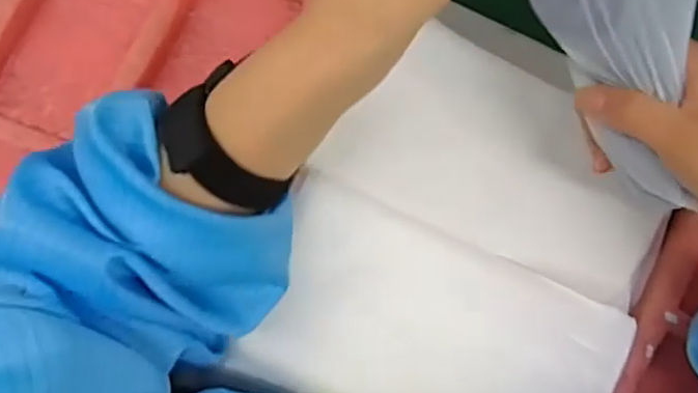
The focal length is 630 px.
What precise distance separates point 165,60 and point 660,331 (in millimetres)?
364

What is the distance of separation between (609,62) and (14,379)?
27.5cm

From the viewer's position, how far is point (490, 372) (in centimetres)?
38.8

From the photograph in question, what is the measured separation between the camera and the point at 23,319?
238 mm

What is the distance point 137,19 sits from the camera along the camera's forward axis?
0.388m

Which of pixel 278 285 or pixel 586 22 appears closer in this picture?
pixel 586 22

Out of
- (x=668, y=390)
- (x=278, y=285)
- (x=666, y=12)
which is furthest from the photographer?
(x=668, y=390)

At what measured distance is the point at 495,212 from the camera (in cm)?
40.4

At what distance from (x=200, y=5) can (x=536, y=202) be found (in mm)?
248

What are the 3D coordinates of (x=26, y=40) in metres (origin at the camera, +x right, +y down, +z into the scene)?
(-0.195, -0.096, 0.388)

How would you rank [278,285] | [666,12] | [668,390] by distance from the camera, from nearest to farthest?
[666,12] < [278,285] < [668,390]

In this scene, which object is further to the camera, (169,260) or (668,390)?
(668,390)

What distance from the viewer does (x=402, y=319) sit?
40.0cm

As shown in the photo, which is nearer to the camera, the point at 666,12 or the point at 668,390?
the point at 666,12

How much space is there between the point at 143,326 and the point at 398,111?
195 mm

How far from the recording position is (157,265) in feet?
0.922

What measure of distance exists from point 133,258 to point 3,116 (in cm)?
17.1

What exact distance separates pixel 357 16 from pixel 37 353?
0.173 m

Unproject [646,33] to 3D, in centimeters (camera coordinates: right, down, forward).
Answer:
(13.5, -7.4, 27.7)

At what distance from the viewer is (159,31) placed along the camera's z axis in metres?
0.386

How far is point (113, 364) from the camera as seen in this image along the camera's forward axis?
257 millimetres

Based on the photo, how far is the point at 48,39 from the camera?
15.32 inches

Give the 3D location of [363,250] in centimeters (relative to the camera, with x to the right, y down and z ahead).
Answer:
(1.0, 3.3, 39.9)
